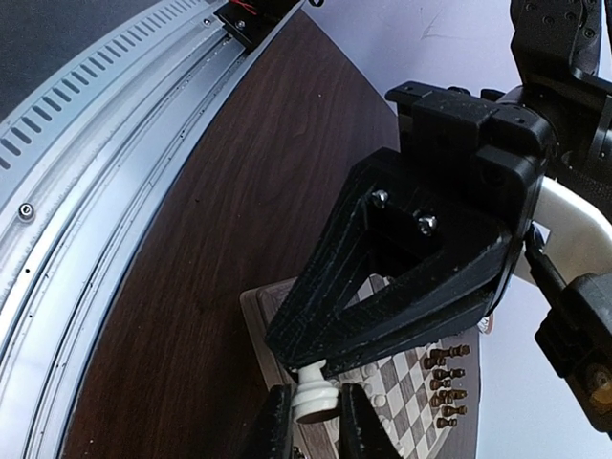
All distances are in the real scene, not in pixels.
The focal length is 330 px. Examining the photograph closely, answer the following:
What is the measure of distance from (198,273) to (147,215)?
54 mm

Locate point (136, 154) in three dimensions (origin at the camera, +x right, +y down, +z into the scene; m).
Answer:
(-0.126, -0.052, 0.208)

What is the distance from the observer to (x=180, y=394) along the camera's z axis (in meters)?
0.180

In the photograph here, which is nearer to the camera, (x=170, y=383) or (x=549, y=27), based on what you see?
(x=549, y=27)

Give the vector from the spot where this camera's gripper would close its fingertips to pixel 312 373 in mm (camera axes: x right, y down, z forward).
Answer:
(-1, -10, -1)

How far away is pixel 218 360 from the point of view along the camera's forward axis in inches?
8.25

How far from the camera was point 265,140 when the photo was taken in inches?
12.56

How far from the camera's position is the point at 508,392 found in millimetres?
550

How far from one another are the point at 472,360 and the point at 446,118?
0.656 meters

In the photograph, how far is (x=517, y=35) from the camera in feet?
0.422

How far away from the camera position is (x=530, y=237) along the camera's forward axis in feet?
0.343

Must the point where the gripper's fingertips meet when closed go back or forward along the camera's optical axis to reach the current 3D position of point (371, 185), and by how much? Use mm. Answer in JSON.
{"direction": "forward", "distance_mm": 24}

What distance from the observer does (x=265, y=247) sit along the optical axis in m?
0.276

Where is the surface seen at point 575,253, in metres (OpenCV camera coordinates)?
(0.095, 0.010, 0.089)

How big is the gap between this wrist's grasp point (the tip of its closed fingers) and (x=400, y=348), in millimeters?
34

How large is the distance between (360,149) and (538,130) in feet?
1.301

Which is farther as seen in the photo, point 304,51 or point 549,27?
point 304,51

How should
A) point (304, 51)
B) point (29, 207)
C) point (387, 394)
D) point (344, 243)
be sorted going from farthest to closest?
point (304, 51), point (387, 394), point (29, 207), point (344, 243)

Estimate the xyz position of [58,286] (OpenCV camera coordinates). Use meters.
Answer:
(-0.145, 0.035, 0.146)

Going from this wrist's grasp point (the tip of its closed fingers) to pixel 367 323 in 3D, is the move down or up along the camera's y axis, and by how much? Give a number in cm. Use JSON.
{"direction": "up", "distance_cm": 2.6}

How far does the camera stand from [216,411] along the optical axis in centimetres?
19.4

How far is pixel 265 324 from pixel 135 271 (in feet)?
0.320

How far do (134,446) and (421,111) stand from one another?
22.8cm

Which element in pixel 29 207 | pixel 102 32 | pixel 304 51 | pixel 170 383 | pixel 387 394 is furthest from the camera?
pixel 304 51

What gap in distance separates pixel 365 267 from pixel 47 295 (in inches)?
6.82

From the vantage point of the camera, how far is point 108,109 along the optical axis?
7.77 inches
